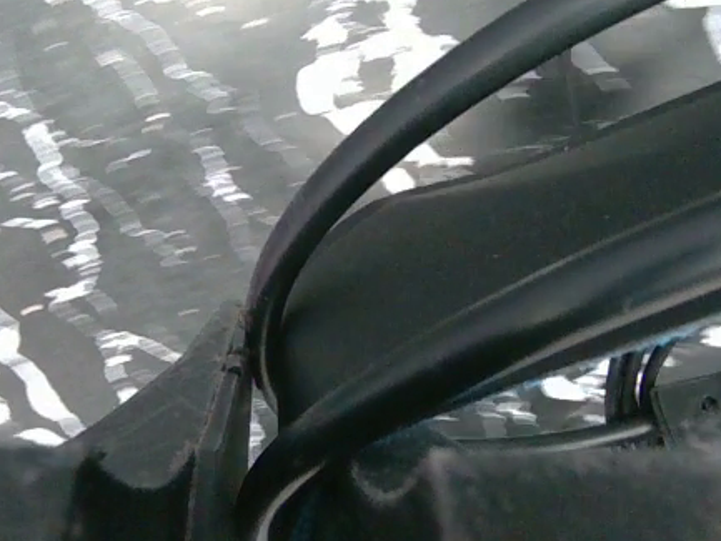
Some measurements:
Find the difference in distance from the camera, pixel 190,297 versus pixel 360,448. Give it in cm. 24.1 cm
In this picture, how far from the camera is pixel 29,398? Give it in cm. 32.9 cm
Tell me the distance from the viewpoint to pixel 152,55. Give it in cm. 27.8 cm
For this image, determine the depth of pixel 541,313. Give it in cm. 6.8 cm
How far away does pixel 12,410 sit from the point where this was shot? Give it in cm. 33.0 cm
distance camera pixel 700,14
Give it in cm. 30.3 cm
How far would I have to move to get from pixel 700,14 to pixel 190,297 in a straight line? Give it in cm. 24.6 cm
